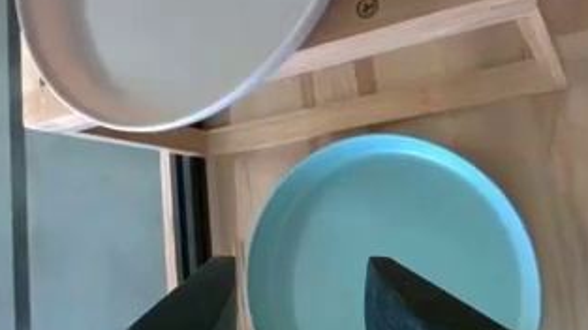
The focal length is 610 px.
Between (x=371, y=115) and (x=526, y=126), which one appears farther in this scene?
(x=371, y=115)

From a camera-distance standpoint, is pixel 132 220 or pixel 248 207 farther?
pixel 132 220

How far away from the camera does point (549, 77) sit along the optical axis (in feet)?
1.164

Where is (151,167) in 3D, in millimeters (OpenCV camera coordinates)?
(-386, 8, 1619)

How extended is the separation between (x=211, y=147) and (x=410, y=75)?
0.157 m

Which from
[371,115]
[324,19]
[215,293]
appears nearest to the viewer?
[215,293]

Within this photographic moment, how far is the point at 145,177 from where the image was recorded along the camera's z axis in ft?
5.336

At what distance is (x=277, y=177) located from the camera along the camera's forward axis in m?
0.437

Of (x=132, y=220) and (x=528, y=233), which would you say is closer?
(x=528, y=233)

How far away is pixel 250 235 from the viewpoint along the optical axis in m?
0.419

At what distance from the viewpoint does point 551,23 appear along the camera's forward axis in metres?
0.362

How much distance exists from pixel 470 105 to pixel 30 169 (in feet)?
5.732

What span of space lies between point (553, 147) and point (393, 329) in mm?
296

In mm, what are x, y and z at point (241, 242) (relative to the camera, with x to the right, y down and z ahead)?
(-39, 57, 445)

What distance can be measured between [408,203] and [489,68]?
0.095 metres

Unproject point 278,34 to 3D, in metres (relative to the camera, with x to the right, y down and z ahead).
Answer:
(-0.006, -0.050, 0.233)

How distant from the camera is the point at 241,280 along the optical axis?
442 millimetres

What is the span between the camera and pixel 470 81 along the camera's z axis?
0.377 meters

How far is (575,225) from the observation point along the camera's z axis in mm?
344

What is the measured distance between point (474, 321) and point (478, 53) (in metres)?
0.324

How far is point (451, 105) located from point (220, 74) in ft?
0.598

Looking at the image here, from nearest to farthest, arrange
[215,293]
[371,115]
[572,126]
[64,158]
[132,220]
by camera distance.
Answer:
[215,293] < [572,126] < [371,115] < [132,220] < [64,158]

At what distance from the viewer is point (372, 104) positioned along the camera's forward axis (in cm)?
40.6
